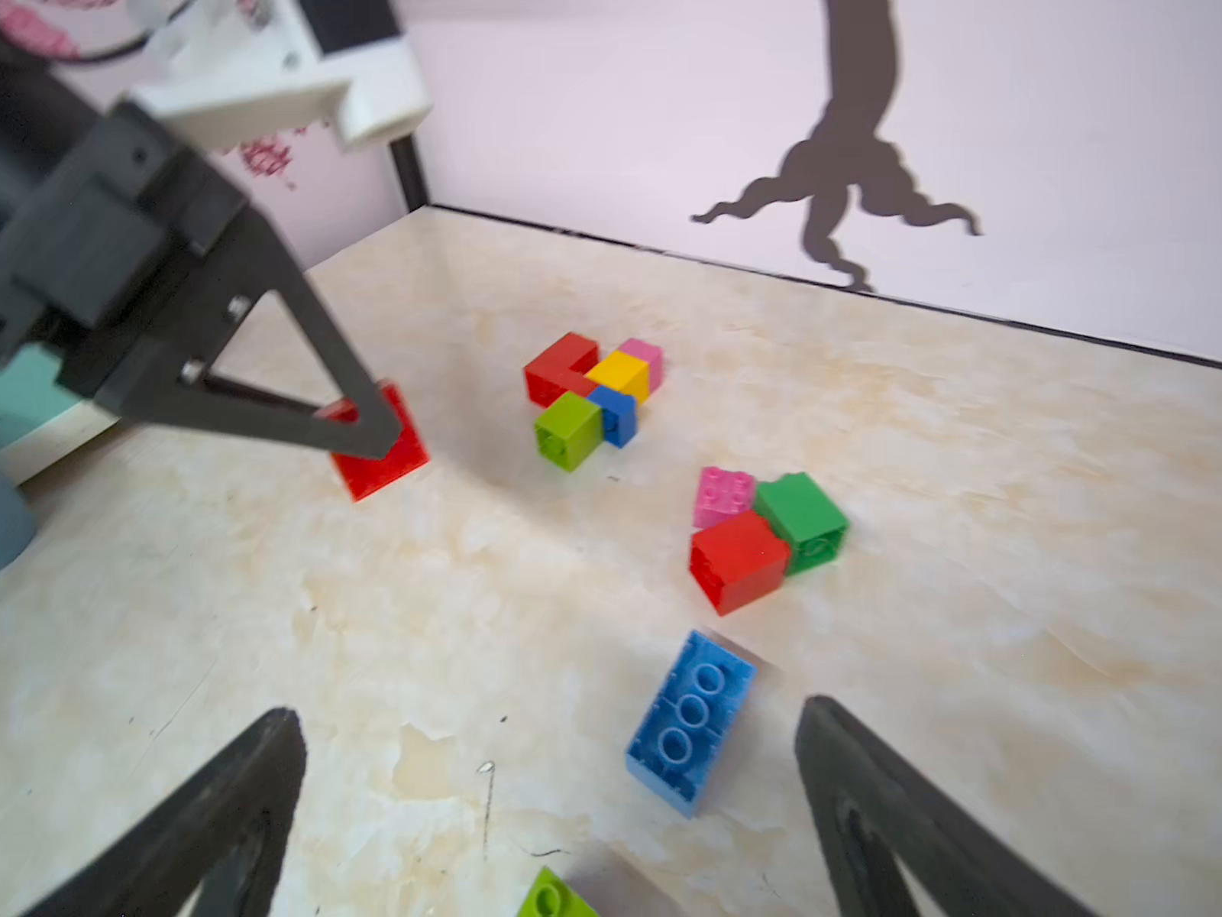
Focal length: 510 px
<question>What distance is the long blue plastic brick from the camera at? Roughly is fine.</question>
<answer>23 centimeters</answer>
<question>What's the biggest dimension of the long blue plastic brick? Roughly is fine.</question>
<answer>7 centimeters</answer>
